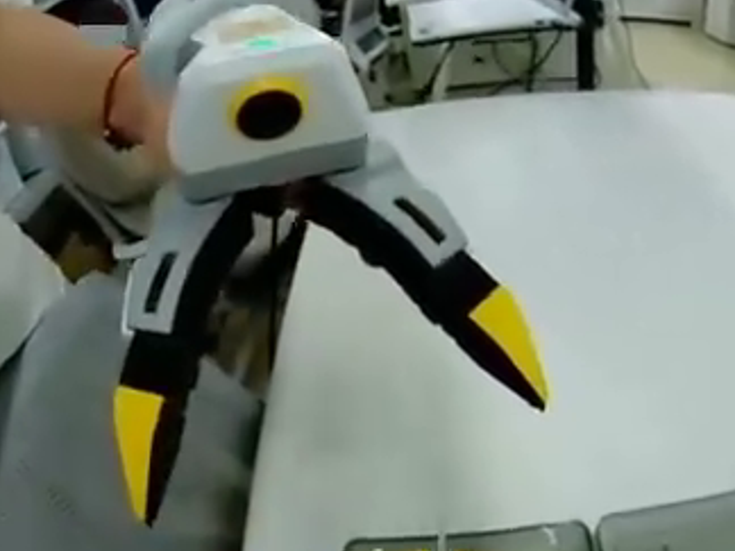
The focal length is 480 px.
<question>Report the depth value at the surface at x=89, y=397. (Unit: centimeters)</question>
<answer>23.6</answer>
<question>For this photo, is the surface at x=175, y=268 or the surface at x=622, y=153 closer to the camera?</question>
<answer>surface at x=175, y=268</answer>
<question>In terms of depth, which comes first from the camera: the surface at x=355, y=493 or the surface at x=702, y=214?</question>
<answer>surface at x=355, y=493</answer>
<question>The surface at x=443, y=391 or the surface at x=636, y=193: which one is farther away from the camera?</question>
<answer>surface at x=636, y=193</answer>
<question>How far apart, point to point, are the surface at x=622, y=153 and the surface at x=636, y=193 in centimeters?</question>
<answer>9.1</answer>
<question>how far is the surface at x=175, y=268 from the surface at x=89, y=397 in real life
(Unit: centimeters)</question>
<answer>12.5</answer>
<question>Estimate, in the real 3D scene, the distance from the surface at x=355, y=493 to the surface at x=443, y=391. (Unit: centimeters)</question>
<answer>9.0</answer>
